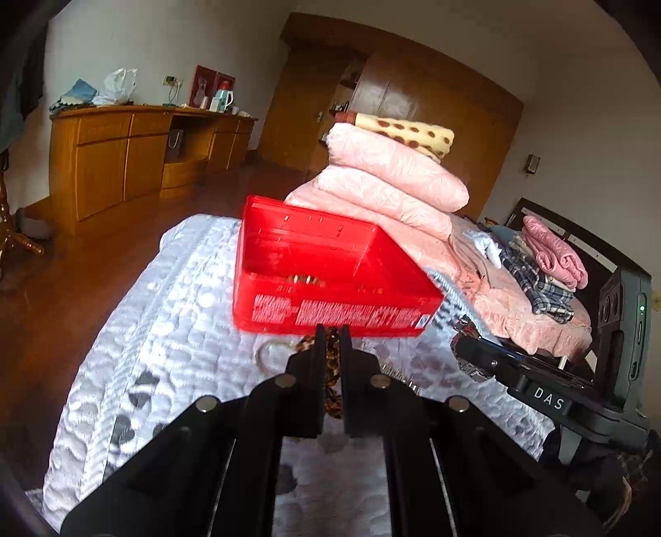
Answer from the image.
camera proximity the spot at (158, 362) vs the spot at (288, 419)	spot at (288, 419)
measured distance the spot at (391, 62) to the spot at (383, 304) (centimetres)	372
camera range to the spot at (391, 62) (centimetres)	251
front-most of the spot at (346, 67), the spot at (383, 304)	spot at (383, 304)
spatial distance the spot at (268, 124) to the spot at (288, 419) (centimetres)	436
